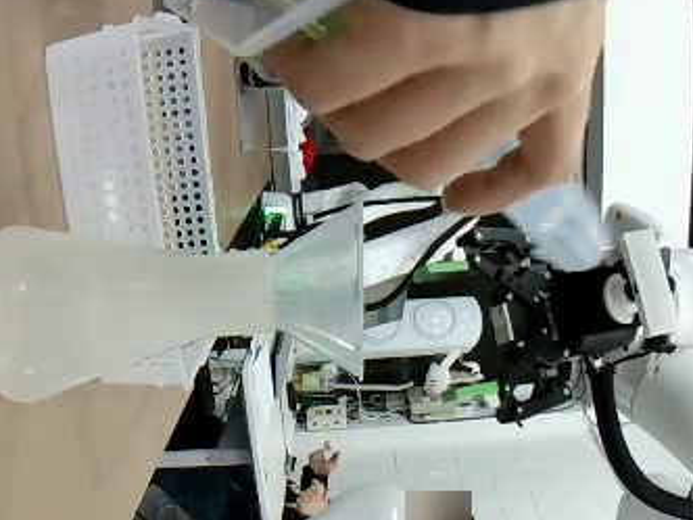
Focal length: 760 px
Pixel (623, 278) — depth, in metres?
That's 0.53 metres.
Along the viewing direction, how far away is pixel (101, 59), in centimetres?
Depth: 51 centimetres.
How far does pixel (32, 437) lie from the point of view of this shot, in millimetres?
The camera is 444 millimetres from pixel (32, 437).
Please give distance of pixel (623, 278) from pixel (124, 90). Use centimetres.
About 38 centimetres.
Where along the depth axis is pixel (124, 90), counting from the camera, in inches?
About 20 inches from the camera.
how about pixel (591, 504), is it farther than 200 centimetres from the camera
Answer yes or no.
Yes
